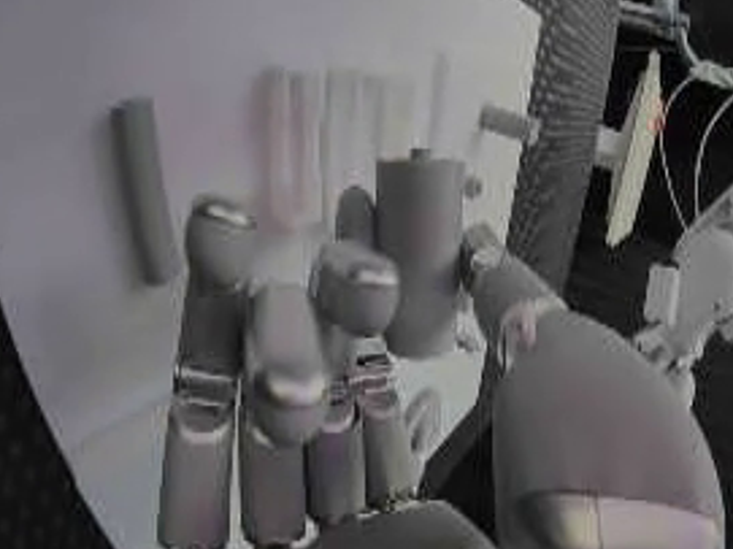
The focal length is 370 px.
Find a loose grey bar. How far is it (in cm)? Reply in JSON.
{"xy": [139, 190], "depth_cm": 9.9}
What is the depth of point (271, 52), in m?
0.128
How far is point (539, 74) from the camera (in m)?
0.338
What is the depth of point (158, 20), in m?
0.090
